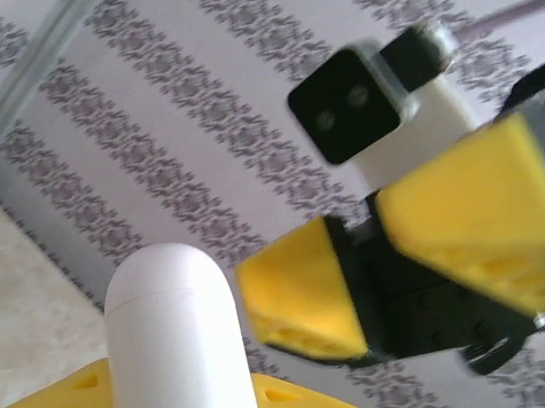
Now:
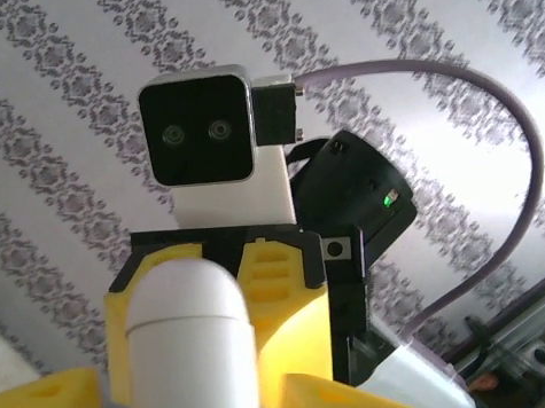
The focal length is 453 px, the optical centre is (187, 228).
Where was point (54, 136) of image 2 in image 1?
[195, 164]
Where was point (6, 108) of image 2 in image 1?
[148, 142]
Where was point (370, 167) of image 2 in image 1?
moved
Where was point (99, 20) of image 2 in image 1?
[231, 45]
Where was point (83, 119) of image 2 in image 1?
[221, 144]
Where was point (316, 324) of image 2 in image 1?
moved
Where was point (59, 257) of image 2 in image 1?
hidden
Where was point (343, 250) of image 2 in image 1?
moved
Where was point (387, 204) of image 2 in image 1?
moved
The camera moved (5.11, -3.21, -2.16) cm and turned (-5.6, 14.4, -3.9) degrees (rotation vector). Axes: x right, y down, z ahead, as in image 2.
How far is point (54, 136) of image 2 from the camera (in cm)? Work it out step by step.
Match in image 1: (195, 164)
Lens distortion: small
Corrected for the turn = (195, 164) rotated by (5.6, -14.4, 3.9) degrees = (84, 112)
Parallax in x = 84 - 54 = 30 px
Pixels from centre = 84 - 187 = -103 px
Depth = (focal length * move right - pixels from centre * move ahead) / parallax = (453 * 5.11 - (-103) * (-2.16)) / 30 = (2314.83 - 222.48) / 30 = 2092.35 / 30 = 69.7 cm
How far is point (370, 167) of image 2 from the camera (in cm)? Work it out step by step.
Match in image 1: it moved, so can't triangulate
Depth by eye ≈ 23.7 cm
